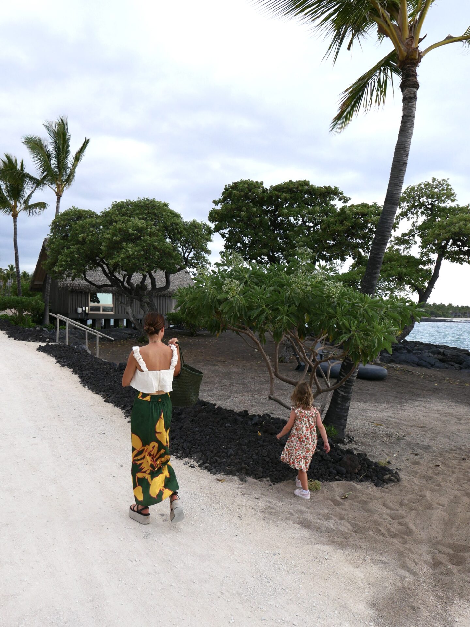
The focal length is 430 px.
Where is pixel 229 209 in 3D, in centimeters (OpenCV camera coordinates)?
(-22, -422, 1752)

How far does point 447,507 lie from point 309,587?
2.27m

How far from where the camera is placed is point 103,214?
62.2ft

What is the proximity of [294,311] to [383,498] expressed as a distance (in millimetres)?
2194

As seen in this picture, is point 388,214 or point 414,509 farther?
point 388,214

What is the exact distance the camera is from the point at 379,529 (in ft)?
12.7

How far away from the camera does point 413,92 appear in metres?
6.12

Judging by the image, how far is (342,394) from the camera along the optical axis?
6.50m

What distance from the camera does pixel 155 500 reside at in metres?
3.50

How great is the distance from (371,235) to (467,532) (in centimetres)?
1314

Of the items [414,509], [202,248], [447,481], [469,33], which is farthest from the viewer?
[202,248]

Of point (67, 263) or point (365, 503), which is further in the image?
point (67, 263)

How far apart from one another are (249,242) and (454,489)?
13614 millimetres

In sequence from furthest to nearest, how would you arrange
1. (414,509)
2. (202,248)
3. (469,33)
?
(202,248)
(469,33)
(414,509)

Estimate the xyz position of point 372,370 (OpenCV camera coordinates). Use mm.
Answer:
(4295, 1778, 13523)

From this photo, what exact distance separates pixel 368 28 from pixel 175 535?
27.3 feet

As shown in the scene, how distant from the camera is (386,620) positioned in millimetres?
2682

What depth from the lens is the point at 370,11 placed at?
6516 mm

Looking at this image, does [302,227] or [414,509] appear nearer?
[414,509]

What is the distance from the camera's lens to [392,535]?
150 inches

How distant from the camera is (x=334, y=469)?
5.14 meters

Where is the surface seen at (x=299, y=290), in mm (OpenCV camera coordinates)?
(738, -266, 4938)

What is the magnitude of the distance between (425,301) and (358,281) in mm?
4511
